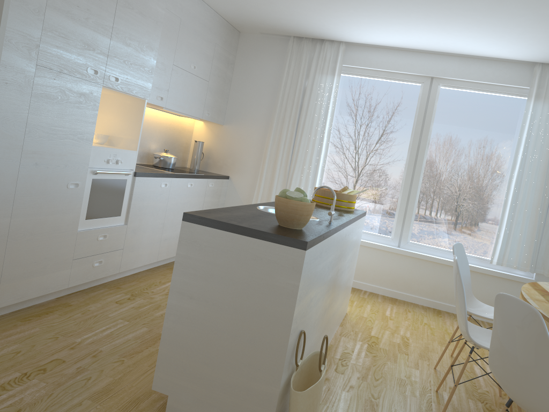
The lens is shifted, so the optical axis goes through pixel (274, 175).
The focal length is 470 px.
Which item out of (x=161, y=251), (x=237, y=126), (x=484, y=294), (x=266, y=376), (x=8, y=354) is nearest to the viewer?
(x=266, y=376)

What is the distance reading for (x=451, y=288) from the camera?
5.06 meters

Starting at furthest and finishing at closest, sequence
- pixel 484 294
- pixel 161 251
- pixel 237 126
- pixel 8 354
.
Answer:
1. pixel 237 126
2. pixel 484 294
3. pixel 161 251
4. pixel 8 354

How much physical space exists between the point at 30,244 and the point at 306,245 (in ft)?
6.24

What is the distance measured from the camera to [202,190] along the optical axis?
5.17m

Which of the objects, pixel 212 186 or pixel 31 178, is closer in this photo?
pixel 31 178

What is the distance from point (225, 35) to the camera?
17.9 ft

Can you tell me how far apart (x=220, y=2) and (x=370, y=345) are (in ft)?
11.4

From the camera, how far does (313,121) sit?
5434mm

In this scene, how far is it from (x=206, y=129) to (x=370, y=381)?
12.4 feet

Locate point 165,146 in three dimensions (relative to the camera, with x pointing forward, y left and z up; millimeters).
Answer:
(5404, 1242, 340)

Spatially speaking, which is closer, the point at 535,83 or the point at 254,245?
the point at 254,245

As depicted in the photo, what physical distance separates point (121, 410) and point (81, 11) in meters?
2.32

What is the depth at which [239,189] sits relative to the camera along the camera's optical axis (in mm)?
5779

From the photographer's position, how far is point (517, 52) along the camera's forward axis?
4577 mm

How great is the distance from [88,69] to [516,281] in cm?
448

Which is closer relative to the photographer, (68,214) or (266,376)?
(266,376)

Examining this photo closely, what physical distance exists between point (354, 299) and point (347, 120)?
6.62ft

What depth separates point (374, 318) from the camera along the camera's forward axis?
432 centimetres

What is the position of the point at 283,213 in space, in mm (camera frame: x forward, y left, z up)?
(2304, -43, -183)

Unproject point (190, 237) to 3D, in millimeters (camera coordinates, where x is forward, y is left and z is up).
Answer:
(2186, 389, -282)

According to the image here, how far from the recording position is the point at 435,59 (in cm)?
515

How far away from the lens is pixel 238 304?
2.11 meters
